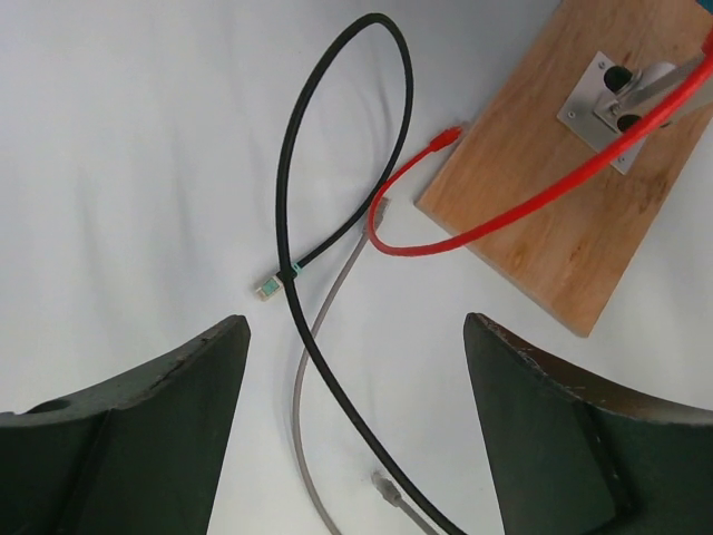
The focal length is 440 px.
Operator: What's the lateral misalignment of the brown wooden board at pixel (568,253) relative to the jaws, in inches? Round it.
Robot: 8 in right
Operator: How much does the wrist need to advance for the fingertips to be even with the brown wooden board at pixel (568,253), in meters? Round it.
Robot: 0.21 m
